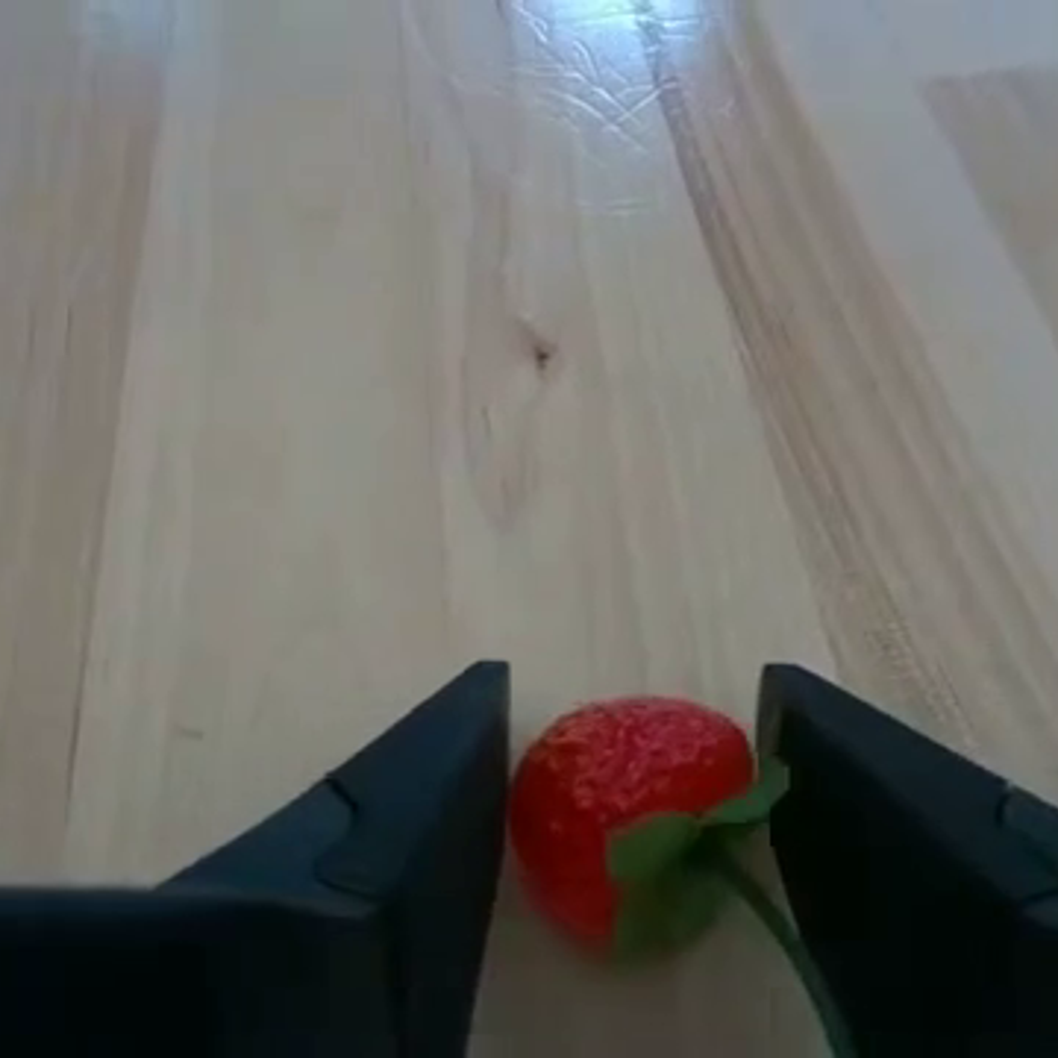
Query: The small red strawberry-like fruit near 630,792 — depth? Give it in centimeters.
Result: 9.3 centimeters
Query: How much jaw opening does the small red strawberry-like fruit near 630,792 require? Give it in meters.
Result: 0.020 meters
